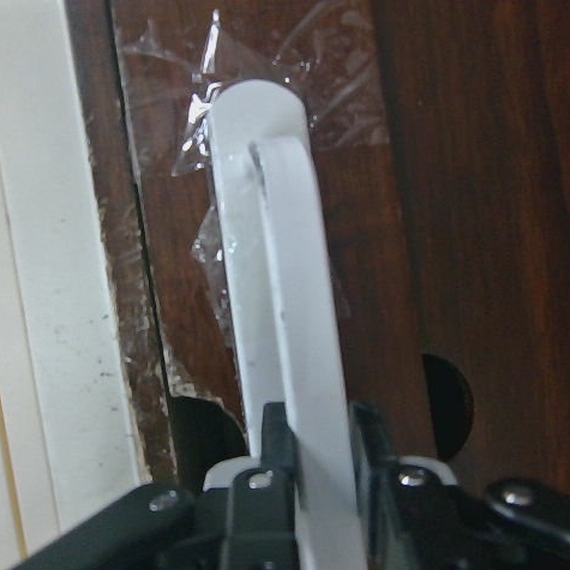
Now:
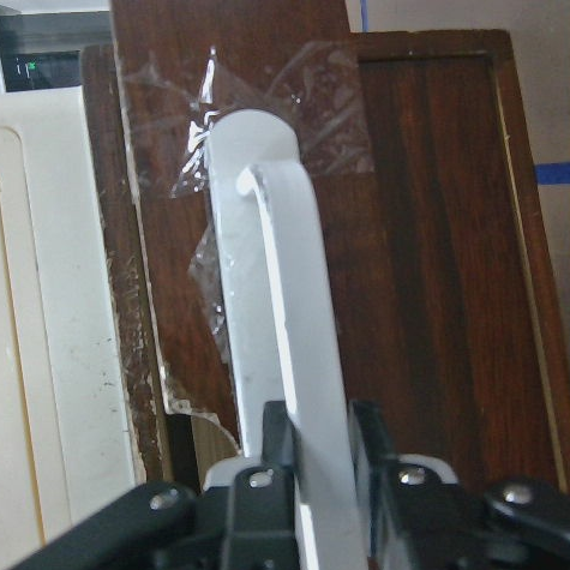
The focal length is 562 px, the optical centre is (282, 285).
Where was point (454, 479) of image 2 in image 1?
on the gripper
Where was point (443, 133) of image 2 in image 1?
[553, 33]
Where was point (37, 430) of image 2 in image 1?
[16, 433]
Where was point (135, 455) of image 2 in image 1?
[141, 468]
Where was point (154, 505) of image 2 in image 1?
on the gripper
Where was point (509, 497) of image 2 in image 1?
on the gripper
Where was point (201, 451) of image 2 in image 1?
hidden
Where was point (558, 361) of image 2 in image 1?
out of view
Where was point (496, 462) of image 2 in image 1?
out of view
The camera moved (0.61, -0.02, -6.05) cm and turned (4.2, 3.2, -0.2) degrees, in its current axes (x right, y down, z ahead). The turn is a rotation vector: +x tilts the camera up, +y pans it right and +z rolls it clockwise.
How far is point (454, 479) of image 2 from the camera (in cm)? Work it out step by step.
Same point in image 1: it moves with the camera, so can't triangulate
Estimated depth ≈ 10.9 cm
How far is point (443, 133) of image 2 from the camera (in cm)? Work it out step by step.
Same point in image 1: (553, 33)
Lens distortion: small
Without the rotation = (553, 33) rotated by (-4.2, -3.2, 0.2) degrees = (509, 87)
Shift in x = 509 − 443 = 66 px
Pixels from centre = 509 − 282 = 227 px
Depth = (focal length × move right − pixels from centre × move ahead) ÷ shift = (562 × 0.61 − 227 × (-6.05)) ÷ 66 = (342.82 − (-1373.35)) ÷ 66 = 1716.17 ÷ 66 = 26.0 cm
